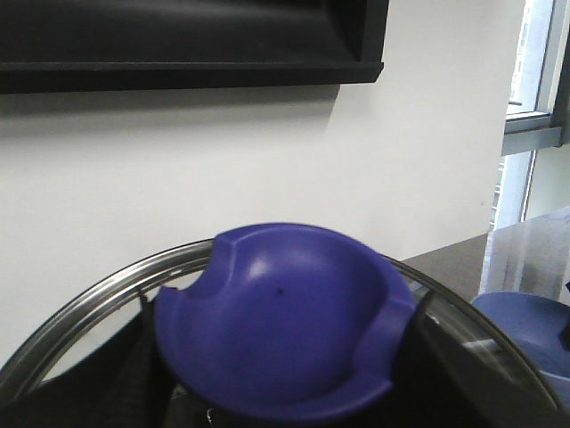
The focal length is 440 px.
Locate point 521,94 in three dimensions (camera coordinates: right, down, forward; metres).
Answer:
(0.808, -0.346, 1.518)

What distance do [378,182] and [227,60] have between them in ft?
1.066

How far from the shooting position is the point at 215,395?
3.32 inches

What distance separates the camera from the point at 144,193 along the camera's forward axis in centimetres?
48.0

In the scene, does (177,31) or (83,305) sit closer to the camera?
(83,305)

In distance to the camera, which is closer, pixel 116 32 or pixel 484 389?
pixel 484 389

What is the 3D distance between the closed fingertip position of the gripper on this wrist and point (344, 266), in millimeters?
22

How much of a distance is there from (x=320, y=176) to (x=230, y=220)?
142 mm

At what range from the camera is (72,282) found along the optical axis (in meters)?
0.465

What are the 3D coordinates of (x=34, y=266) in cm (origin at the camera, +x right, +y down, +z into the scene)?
(-25.0, 6.9, 44.0)

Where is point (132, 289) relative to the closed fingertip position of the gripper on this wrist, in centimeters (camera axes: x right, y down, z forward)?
(-6.7, 0.8, 7.6)

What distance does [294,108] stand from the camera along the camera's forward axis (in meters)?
0.554

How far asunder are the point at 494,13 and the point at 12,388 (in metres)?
0.792

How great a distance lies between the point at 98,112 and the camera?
1.428ft

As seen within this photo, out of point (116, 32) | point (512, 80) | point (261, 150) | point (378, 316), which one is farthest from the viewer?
point (512, 80)

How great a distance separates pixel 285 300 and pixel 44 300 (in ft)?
1.414

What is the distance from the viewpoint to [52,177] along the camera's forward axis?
0.429 m

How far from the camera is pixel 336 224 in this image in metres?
0.639

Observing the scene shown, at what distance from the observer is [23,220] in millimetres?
424

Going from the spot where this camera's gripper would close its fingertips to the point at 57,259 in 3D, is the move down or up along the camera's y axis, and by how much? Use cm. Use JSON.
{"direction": "down", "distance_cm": 3.2}

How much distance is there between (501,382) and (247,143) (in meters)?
0.471

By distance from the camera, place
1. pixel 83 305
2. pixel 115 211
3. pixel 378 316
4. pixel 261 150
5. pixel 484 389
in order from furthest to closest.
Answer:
pixel 261 150 → pixel 115 211 → pixel 83 305 → pixel 378 316 → pixel 484 389

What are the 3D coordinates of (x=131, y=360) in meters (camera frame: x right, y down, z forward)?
(-0.031, 0.033, 0.088)

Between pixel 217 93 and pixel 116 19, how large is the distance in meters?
0.140

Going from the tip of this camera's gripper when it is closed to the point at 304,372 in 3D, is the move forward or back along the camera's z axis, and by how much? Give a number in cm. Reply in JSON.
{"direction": "back", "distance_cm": 1.9}

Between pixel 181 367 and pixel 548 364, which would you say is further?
pixel 548 364

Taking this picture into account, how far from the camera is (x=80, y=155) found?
43.7cm
